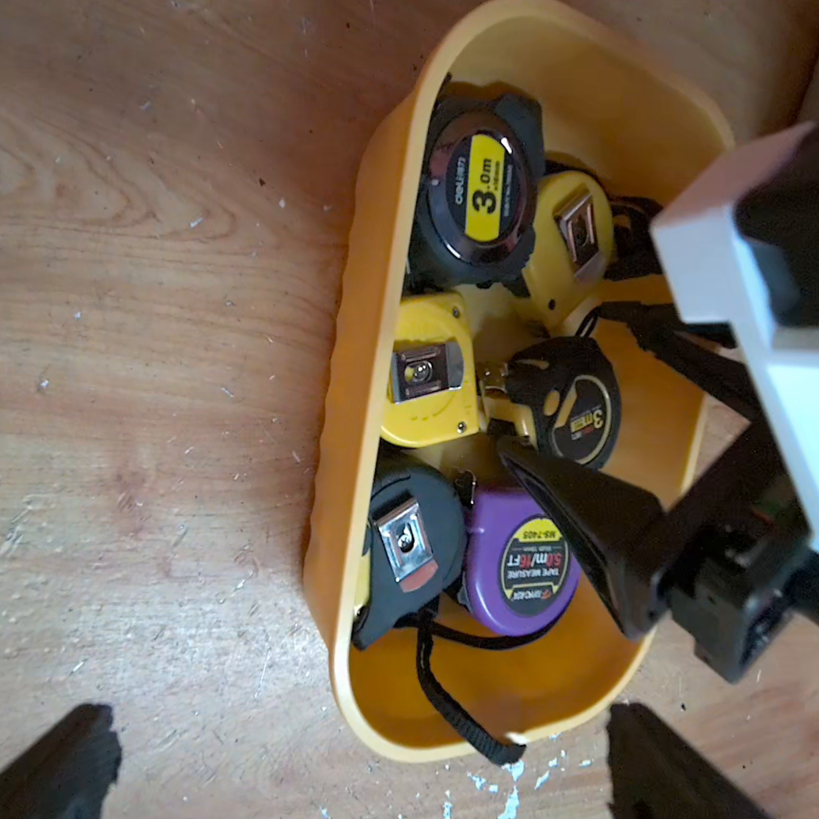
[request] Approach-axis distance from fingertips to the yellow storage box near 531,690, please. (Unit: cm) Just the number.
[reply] 10.2
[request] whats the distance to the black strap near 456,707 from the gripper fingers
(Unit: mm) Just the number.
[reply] 128
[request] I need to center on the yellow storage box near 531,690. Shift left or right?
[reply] right
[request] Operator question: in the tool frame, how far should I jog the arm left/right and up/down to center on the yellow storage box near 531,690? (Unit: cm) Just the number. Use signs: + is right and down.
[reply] (8.3, 11.8)
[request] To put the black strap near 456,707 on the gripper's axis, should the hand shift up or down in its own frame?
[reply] down
